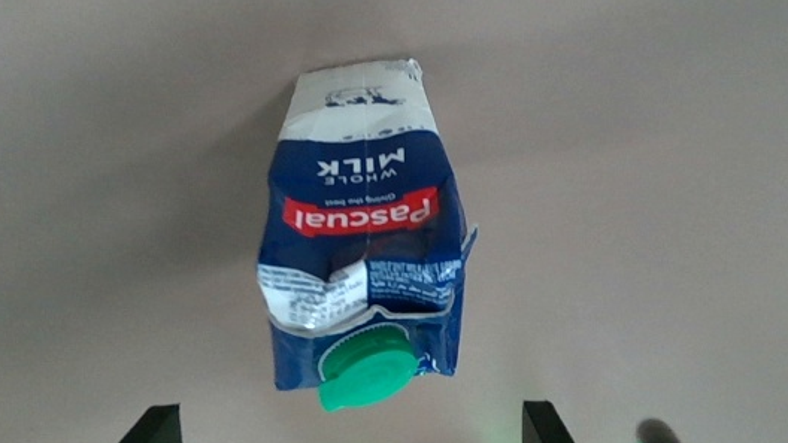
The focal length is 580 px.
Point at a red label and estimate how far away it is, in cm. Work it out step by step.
Location: (361, 215)
Edge pixels: (284, 219), (437, 207)
Apparent size = √((437 − 284)² + (219 − 207)²) = 153 px
Real size ≈ 5.2 cm
Distance = focal length × real size / apparent size = 580 × 5.2 / 153 = 19.7 cm
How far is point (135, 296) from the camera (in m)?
0.406
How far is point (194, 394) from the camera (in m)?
0.456
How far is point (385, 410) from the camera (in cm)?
48.7
